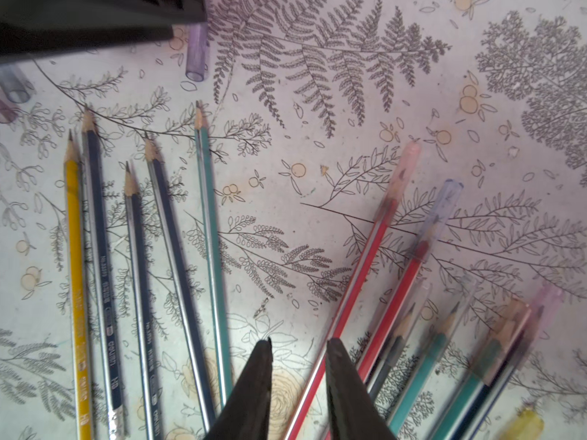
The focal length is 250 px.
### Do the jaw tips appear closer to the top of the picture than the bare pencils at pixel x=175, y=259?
no

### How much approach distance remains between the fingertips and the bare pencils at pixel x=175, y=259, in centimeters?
5.4 cm

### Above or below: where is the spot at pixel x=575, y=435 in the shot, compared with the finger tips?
below

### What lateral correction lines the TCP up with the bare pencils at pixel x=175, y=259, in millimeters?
left by 72 mm

